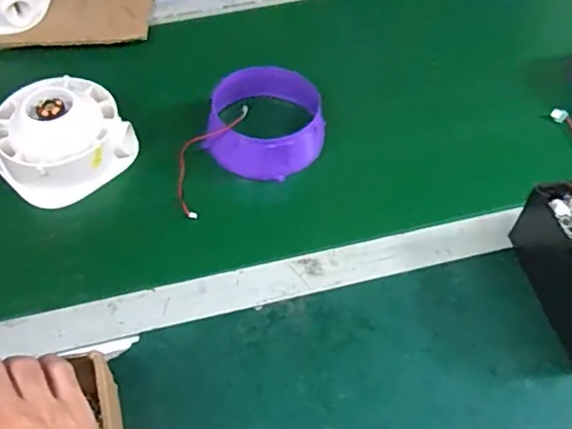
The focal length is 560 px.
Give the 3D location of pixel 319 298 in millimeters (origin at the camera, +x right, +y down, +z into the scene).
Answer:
(26, 72, 495)

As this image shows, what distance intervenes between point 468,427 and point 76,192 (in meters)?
0.41

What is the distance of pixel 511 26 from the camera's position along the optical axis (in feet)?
3.10

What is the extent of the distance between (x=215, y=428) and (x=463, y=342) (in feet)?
0.70

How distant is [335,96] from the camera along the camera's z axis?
0.90m

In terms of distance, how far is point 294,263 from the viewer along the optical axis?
52.4cm

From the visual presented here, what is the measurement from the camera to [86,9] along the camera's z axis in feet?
2.23

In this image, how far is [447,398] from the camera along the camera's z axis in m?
0.45

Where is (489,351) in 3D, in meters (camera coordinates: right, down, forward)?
(0.162, 0.111, 0.481)

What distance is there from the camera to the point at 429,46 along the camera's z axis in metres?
0.93

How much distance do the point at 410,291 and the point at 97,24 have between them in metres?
0.48

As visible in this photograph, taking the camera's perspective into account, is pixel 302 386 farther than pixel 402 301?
No

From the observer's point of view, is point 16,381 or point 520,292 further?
point 520,292

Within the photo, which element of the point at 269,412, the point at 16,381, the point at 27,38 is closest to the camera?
the point at 16,381

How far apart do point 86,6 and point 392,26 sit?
0.46 metres

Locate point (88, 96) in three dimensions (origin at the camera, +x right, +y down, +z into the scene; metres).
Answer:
(-0.213, -0.127, 0.584)

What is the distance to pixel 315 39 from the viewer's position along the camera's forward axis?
0.85m

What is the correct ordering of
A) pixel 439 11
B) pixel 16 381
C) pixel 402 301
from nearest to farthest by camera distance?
pixel 16 381 → pixel 402 301 → pixel 439 11

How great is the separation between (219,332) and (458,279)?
217 millimetres

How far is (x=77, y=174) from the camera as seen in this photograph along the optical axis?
539 mm

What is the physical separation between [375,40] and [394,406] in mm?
607

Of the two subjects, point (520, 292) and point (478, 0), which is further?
point (478, 0)

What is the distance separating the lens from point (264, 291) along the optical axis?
49.8 centimetres
